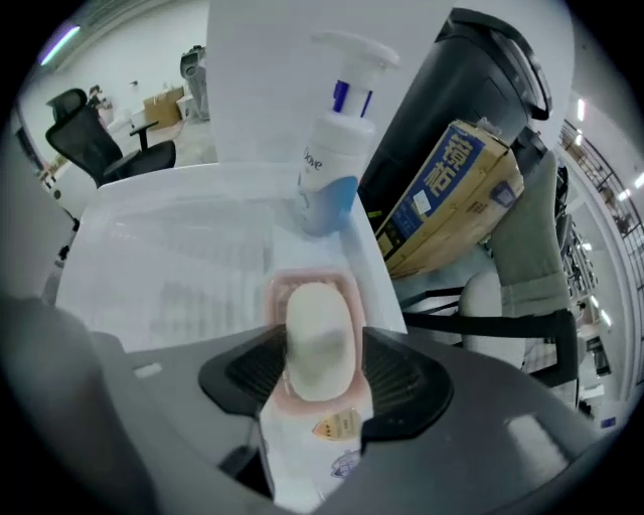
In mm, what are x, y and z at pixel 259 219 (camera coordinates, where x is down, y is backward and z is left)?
(-46, -202, 95)

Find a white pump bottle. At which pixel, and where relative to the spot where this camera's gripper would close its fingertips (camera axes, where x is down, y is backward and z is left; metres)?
[329,166], offset (-0.118, 0.000, -0.009)

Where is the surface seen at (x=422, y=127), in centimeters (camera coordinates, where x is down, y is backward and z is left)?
(-34.1, -30.0, -26.0)

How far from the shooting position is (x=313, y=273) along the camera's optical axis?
15.8 centimetres

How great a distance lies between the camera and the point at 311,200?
141mm

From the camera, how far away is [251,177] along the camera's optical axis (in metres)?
0.204

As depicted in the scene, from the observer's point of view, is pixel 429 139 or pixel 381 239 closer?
pixel 429 139

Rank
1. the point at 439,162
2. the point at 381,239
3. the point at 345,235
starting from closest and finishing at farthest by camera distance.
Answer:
the point at 345,235
the point at 439,162
the point at 381,239

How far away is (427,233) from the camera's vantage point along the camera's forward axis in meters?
0.398

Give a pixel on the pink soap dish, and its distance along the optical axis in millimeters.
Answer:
[348,288], 151 millimeters

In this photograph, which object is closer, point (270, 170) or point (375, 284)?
point (375, 284)

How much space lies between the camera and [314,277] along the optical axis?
0.158 meters

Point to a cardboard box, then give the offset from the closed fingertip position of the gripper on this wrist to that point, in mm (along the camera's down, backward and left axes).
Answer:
[456, 191], offset (-198, -175, -317)

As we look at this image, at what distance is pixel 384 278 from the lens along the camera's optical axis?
150 millimetres

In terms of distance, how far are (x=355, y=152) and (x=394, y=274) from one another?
24.67 inches

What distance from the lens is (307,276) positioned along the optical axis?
6.19 inches

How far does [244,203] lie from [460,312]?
482 mm

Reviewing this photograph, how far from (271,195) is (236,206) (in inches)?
2.13

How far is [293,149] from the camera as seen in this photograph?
0.638 feet

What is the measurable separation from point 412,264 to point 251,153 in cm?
62.7
